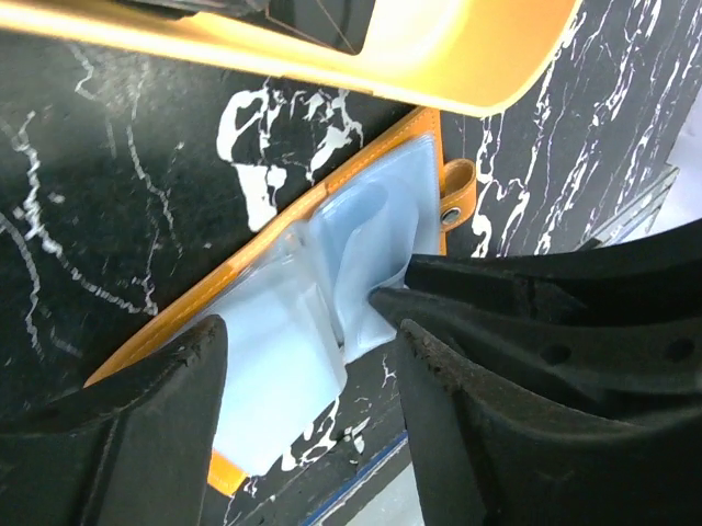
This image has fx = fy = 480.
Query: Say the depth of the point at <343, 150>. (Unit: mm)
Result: The distance between the lens and the point at <343, 150> is 168 millimeters.
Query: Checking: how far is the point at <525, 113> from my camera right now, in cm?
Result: The point at <525, 113> is at a depth of 25.5 centimeters.
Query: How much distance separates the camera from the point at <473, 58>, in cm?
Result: Along the camera's viewing axis, the point at <473, 58> is 15.8 centimeters out.
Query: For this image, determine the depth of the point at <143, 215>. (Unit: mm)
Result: The distance from the camera to the point at <143, 215> is 124 millimeters.
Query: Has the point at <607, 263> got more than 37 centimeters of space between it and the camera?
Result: no
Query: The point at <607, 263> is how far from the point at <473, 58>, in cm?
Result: The vector from the point at <473, 58> to the point at <607, 263> has a length of 8.3 centimeters.
